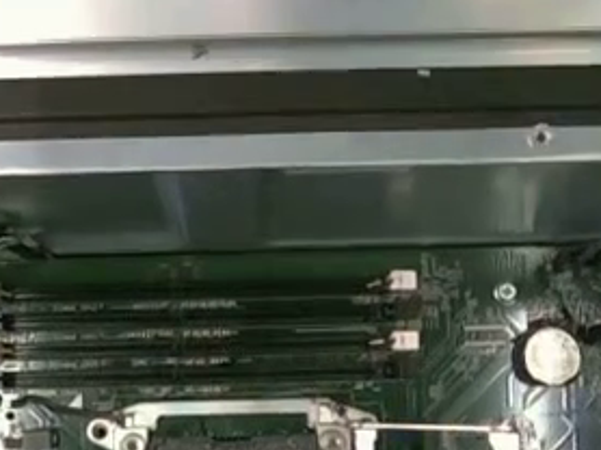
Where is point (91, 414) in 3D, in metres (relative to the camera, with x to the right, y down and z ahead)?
(-0.074, 0.067, 0.295)

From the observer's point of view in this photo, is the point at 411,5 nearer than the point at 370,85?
No

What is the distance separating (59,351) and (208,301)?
5.6 cm

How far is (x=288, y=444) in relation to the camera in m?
0.295

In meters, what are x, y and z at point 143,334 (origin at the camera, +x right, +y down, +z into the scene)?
(-0.056, 0.039, 0.301)

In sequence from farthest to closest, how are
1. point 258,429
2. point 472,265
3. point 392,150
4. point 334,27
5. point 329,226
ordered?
point 334,27
point 472,265
point 258,429
point 329,226
point 392,150

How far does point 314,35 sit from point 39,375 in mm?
170

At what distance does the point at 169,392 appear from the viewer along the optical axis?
299 mm

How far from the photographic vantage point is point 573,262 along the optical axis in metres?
0.321

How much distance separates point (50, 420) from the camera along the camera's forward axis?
11.55 inches

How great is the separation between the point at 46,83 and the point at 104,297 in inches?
5.96

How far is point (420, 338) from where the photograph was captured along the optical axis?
31.1 centimetres

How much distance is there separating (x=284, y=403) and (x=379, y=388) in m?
0.035

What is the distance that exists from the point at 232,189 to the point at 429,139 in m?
0.072

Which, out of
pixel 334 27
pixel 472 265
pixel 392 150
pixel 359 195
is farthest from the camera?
pixel 334 27

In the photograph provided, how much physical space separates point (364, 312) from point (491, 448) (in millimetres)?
66

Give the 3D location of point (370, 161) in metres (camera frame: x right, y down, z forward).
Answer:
(0.013, -0.012, 0.167)

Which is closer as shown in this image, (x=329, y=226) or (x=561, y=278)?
(x=329, y=226)

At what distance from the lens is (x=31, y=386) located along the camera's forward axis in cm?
29.4

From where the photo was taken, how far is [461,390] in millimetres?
309

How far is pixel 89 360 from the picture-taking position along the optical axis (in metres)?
0.298

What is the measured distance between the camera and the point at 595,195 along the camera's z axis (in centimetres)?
25.2

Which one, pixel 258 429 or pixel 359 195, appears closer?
pixel 359 195
